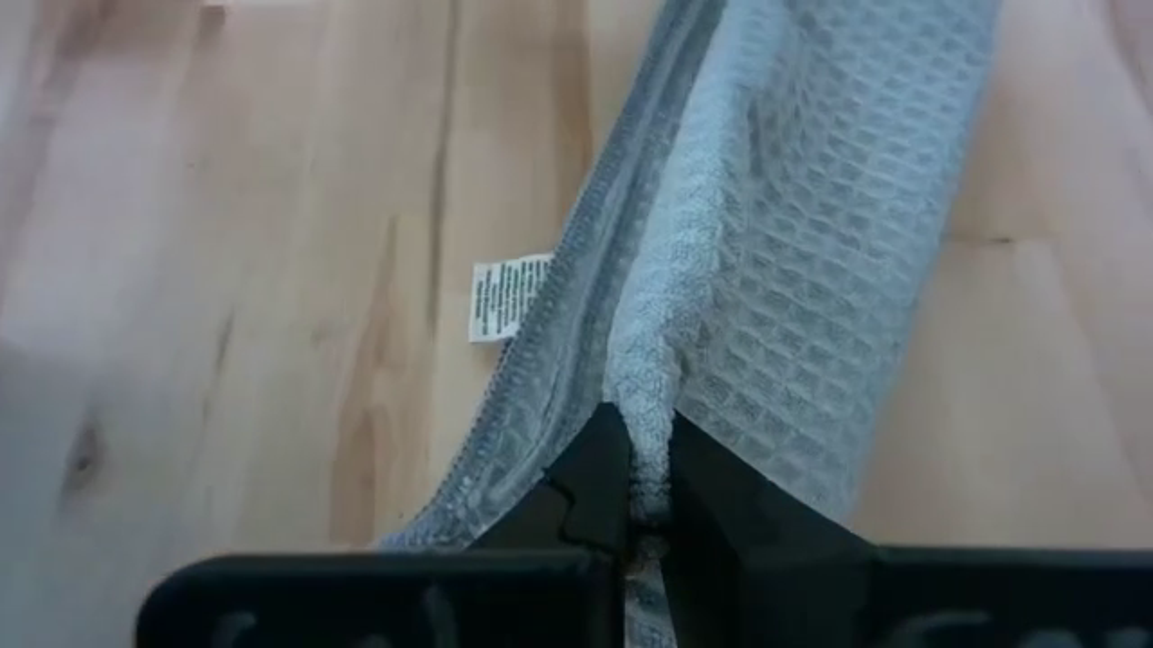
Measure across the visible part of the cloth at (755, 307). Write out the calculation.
Actual size ≈ 8.9 cm
Edge pixels: (573, 212), (890, 379)
Size in the image = sqrt((890 - 573)^2 + (379 - 212)^2) = 358 px
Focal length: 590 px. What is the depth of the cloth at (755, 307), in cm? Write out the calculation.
Distance = focal length * actual size / size in the image = 590 * 8.9 / 358 = 14.7 cm
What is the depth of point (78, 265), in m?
0.16
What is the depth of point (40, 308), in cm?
15.6
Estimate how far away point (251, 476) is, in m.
0.14
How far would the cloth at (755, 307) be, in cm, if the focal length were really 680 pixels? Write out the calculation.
Distance = focal length * actual size / size in the image = 680 * 8.9 / 358 = 16.9 cm
